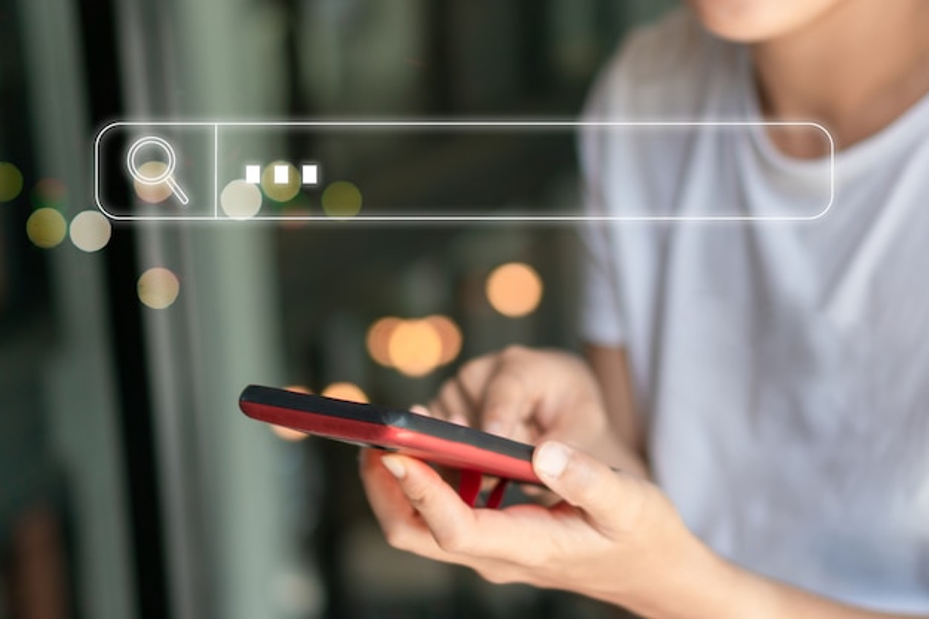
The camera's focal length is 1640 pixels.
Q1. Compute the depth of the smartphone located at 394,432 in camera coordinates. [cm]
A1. 71.8 cm

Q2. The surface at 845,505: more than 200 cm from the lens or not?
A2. No

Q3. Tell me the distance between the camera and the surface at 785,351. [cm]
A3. 93.7 cm

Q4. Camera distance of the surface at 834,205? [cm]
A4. 89.3 cm

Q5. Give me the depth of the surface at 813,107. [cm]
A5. 91.3 cm

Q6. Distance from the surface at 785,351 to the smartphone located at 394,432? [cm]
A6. 30.8 cm

